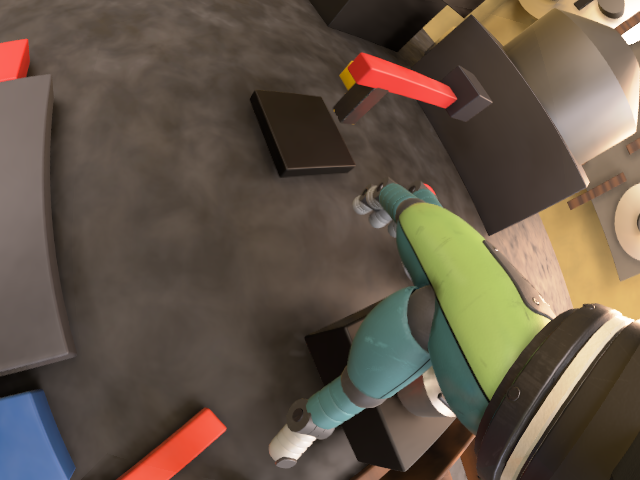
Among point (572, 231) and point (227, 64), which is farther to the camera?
point (572, 231)

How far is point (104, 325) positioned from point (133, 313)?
0.074ft

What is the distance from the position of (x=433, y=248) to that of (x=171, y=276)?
0.18m

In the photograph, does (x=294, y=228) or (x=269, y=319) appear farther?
(x=294, y=228)

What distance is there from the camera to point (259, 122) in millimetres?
292

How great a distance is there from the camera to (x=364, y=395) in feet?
0.37

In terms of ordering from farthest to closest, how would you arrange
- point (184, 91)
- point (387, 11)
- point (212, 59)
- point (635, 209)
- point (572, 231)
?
point (572, 231) → point (635, 209) → point (387, 11) → point (212, 59) → point (184, 91)

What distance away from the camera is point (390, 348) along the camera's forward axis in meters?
0.10

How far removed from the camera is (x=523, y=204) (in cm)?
44.4

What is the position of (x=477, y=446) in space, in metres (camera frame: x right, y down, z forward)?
(0.040, 0.052, 0.061)

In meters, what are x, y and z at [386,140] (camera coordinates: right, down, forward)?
(0.095, -0.142, 0.429)

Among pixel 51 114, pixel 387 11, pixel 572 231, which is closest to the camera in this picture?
pixel 51 114

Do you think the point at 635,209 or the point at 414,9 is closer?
the point at 414,9

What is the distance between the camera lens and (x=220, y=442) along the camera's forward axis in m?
0.18

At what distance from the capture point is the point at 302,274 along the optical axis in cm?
26.8

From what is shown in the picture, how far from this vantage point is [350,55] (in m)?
0.49

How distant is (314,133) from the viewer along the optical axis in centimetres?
31.0

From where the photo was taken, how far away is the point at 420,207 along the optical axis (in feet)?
0.42

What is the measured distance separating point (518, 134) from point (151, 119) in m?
0.51

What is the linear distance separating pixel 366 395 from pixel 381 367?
0.067ft

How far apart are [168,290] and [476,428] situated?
0.20 meters

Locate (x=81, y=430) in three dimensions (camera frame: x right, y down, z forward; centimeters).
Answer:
(-14.8, 11.9, 13.1)

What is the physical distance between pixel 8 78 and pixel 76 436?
273 mm
